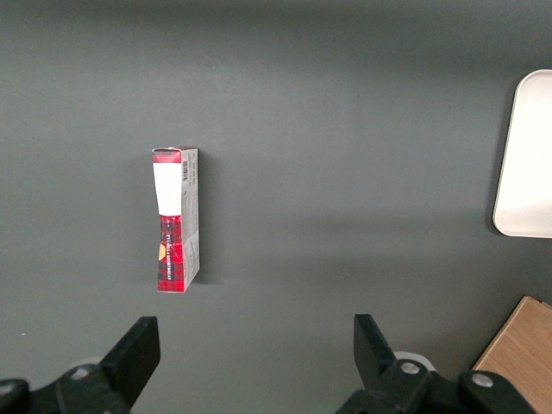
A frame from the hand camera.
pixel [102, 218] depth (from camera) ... 0.53 metres.
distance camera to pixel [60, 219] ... 0.53 metres.
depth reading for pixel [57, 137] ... 0.51 metres.
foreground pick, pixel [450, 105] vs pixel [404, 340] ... Pixel [450, 105].
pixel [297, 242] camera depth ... 0.55 metres.
